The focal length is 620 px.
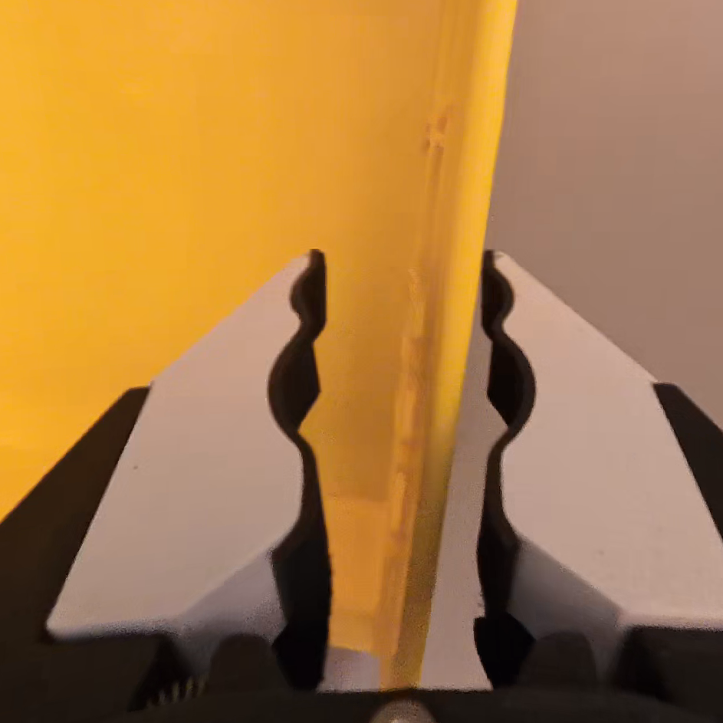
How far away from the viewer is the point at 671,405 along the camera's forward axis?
87 mm

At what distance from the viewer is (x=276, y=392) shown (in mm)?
96

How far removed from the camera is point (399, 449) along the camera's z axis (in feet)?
0.61

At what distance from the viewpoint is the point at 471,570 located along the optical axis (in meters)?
0.24

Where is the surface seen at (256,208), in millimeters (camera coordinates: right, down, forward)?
(-33, -51, 199)

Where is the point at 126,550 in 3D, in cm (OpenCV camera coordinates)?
(-2.6, 2.1, 7.4)

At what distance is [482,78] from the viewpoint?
0.09 metres

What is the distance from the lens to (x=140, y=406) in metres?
0.09

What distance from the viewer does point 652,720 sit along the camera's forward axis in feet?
0.17

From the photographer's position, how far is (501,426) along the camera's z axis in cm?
21.2

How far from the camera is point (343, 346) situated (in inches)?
8.29
